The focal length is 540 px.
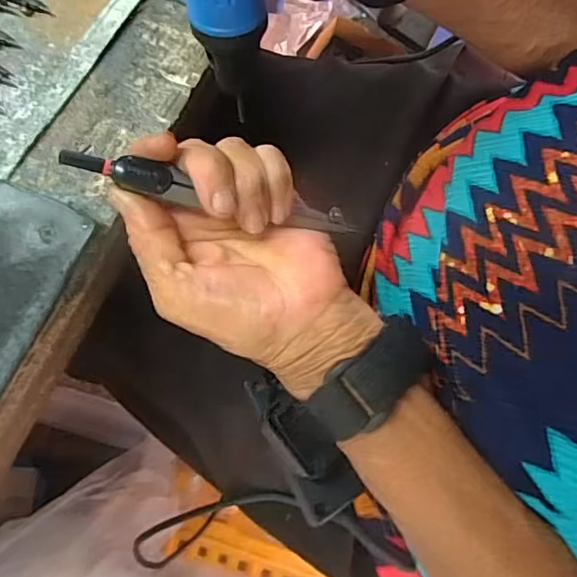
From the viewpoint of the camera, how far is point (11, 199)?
0.264m

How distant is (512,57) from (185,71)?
18.0cm

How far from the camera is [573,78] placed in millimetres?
248

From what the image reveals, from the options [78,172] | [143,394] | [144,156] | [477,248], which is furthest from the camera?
[143,394]

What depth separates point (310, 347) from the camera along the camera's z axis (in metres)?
0.227

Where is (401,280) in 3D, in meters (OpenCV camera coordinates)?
(0.064, -0.007, 0.311)

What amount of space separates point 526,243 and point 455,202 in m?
0.045

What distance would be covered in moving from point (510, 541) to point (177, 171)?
19.4 centimetres

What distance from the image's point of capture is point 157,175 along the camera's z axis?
0.720 feet

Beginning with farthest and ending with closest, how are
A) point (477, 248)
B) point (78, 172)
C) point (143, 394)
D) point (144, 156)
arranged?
point (143, 394) → point (78, 172) → point (477, 248) → point (144, 156)

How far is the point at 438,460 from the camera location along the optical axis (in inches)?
9.04

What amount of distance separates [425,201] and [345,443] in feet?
0.460

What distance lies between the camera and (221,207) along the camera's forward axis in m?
0.216

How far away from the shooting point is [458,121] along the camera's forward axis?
1.196 ft

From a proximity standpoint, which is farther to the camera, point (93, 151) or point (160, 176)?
point (93, 151)

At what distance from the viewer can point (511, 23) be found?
0.799 feet

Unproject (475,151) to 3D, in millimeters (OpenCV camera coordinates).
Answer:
(93, -69, 259)

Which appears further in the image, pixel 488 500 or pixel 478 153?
pixel 478 153

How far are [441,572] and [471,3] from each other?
24.0 cm

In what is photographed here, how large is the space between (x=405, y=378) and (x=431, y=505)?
0.155 feet

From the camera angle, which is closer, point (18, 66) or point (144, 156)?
point (144, 156)

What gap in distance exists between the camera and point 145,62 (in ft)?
0.968

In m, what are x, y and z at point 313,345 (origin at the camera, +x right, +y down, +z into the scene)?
(0.010, 0.021, 0.227)
